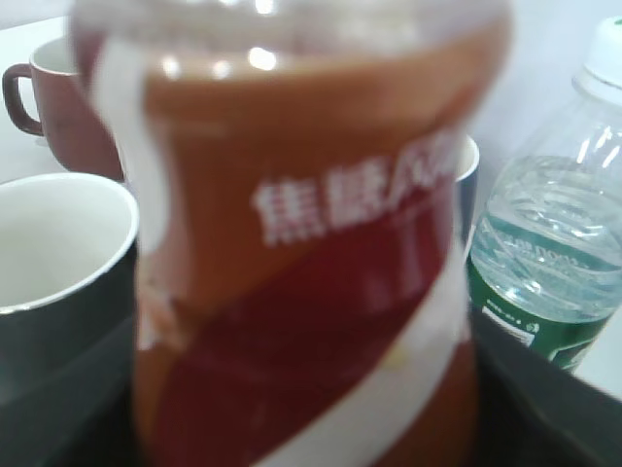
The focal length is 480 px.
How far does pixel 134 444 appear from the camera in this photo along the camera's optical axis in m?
0.081

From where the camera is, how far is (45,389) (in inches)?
2.94

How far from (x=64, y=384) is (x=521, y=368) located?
7.3 centimetres

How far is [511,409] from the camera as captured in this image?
0.228 feet

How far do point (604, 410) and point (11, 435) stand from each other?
79 mm

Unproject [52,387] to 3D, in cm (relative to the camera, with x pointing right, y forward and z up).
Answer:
(-4.1, 7.5, -2.7)

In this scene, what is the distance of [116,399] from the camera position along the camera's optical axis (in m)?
0.074

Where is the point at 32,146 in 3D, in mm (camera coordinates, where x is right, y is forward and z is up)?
(-214, 367, 53)

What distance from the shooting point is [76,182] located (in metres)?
0.196

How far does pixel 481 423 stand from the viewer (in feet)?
0.269

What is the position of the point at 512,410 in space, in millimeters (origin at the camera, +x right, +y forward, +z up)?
(29, 69, -28)

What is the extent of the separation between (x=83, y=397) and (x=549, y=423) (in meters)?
0.066

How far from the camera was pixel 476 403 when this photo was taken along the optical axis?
0.274ft

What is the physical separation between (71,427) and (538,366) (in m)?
0.071

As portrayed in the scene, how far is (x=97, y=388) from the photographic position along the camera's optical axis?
0.075 meters

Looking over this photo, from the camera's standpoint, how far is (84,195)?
0.197 m
